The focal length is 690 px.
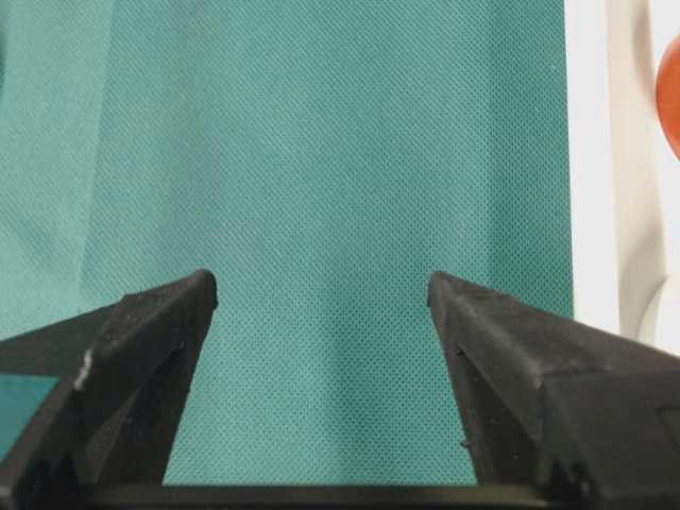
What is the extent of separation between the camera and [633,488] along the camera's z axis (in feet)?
0.26

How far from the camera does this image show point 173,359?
13.3cm

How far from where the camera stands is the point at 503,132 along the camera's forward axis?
21.9 cm

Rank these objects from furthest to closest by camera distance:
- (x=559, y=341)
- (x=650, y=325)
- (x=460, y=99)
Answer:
(x=460, y=99) → (x=650, y=325) → (x=559, y=341)

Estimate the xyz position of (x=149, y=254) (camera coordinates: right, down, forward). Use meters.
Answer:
(-0.058, -0.003, 0.214)

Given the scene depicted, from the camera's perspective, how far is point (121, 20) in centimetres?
22.8

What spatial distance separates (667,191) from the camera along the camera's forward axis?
0.21 metres

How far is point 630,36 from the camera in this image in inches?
8.84

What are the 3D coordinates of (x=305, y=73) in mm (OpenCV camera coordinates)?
(-10, -62, 224)

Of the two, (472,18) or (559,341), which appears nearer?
(559,341)

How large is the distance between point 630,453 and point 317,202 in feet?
0.49

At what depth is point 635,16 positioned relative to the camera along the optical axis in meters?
0.23

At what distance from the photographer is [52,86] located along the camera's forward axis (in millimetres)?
224

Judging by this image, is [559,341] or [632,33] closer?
[559,341]

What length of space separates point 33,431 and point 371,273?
141mm

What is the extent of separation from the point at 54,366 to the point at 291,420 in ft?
0.39

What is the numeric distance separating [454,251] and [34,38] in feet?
0.50

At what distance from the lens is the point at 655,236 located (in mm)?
212

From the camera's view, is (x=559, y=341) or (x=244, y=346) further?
(x=244, y=346)

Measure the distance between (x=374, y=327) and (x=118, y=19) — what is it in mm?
132

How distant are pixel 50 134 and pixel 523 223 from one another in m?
0.15

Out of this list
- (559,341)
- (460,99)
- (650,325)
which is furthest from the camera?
(460,99)

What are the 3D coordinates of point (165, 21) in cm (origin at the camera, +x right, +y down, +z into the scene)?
(-5.6, -8.0, 22.8)
